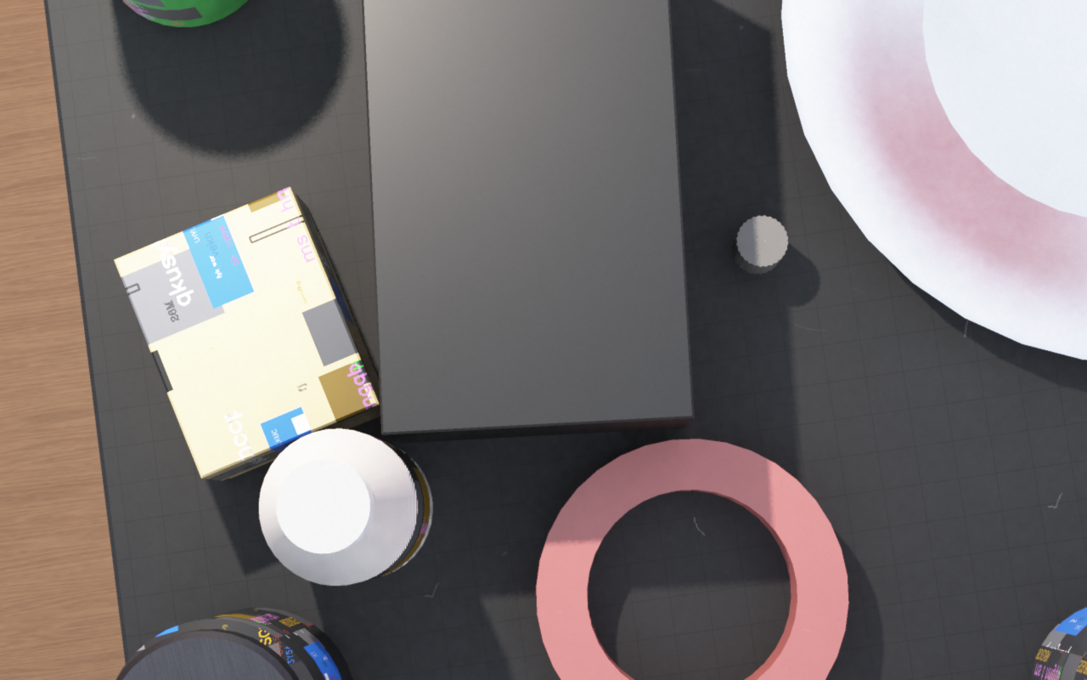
Q: 50 cm — is the box @ x=250, y=334 closer than that to the camera?
A: No
Q: If I'm looking through this camera, how far away is the spot at pixel x=383, y=579?
A: Close to 77.5 cm.
Q: From this vantage point, how far off is the cap @ x=760, y=245?
A: Depth: 75.9 cm.
Q: Please tell me the depth of the bottle @ x=344, y=507 as seen from the camera.
A: 66.0 cm, roughly.
Q: Estimate the distance between the camera and the spot at pixel x=197, y=93.
A: About 79.2 cm.
